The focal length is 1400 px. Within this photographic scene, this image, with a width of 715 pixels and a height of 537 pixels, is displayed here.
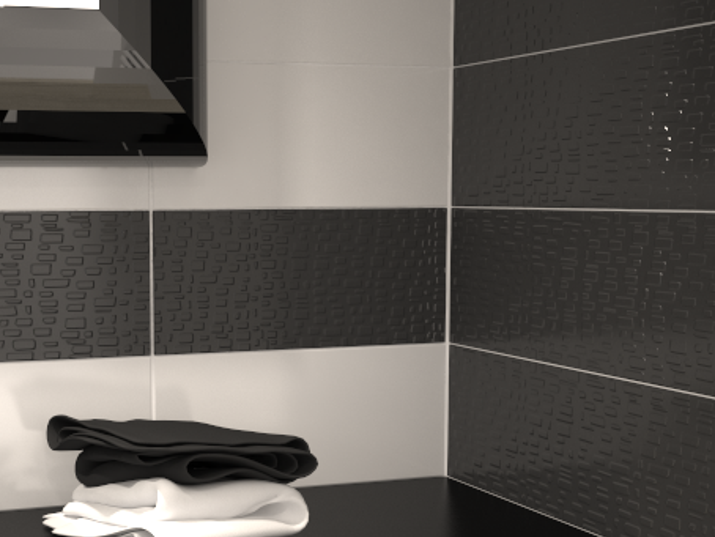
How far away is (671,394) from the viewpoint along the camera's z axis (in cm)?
225

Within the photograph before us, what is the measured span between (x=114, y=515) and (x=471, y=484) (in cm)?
83

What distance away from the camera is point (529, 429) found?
8.63ft

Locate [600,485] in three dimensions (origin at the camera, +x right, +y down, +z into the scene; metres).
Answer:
(0.42, 0.37, 2.43)

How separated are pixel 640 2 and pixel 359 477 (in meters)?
1.09

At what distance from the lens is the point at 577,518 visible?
2.49 meters

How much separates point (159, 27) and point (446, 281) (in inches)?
34.0

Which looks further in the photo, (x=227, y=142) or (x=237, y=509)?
(x=227, y=142)

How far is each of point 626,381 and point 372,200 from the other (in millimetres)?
701

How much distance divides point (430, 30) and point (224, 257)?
63 centimetres

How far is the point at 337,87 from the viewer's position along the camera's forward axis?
2.78 meters

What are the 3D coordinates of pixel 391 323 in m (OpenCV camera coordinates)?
(0.07, 0.11, 2.86)

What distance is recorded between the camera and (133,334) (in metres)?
2.63

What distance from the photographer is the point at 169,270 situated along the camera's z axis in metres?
2.65

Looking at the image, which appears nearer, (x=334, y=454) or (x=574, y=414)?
(x=574, y=414)

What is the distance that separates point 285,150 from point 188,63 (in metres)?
0.37

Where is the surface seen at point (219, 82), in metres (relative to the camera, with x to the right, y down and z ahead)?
(-0.26, -0.35, 2.68)

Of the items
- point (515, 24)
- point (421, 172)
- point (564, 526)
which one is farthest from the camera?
point (421, 172)

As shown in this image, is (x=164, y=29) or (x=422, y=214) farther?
(x=422, y=214)

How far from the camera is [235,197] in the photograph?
2701mm

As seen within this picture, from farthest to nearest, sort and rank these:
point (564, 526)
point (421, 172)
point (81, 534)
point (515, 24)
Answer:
point (421, 172) → point (515, 24) → point (564, 526) → point (81, 534)

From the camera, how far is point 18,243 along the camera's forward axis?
2526 mm

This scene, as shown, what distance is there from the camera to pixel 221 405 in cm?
271
